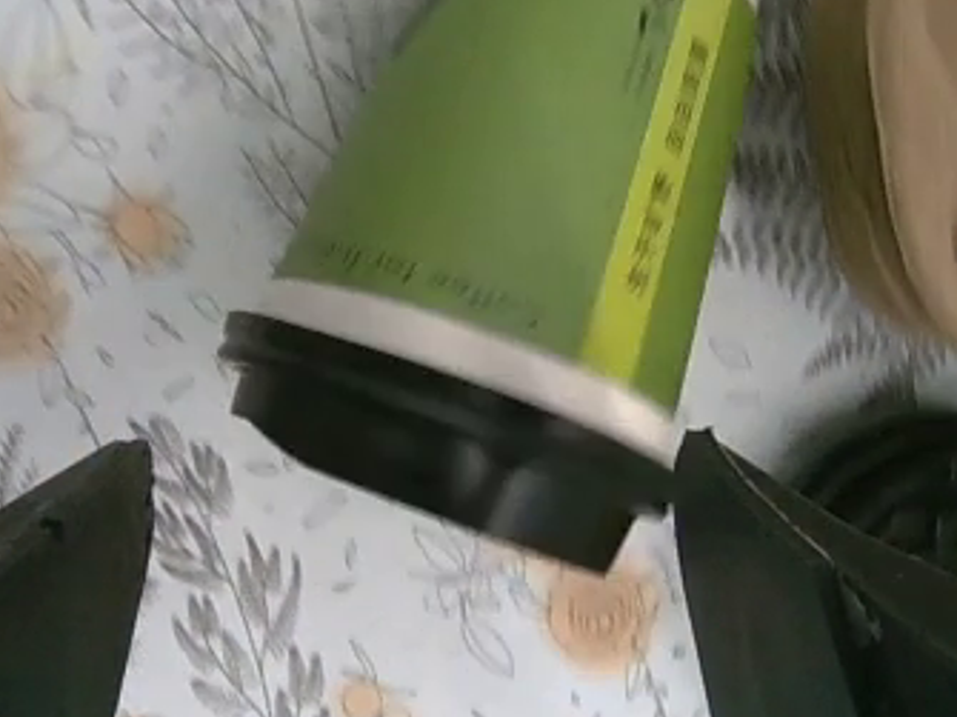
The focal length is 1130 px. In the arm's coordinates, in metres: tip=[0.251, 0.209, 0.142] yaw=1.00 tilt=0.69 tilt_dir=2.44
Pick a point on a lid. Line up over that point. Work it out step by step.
Lid: at (387, 424)
Spot straight below the gripper: (399, 416)
Gap right in the image ≈ -0.002 m
Gap up in the image ≈ -0.001 m
Image right, in the arm's axes = (cos(yaw), sin(yaw)) = (cos(1.00), sin(1.00)) = (0.540, 0.841)
Image up, in the arm's axes = (-sin(yaw), cos(yaw)) = (-0.841, 0.540)
Move = gap right × image right + gap up × image up = -0.002 × (0.540, 0.841) + (-0.001) × (-0.841, 0.540) = (0.000, -0.002) m
Goal = tip + move = (0.251, 0.209) + (0.000, -0.002) = (0.251, 0.207) m
Distance to move = √(0.000² + (-0.002)²) = 0.002 m
Lined up before moving (within 0.02 m)? 0.002 < 0.02, so yes
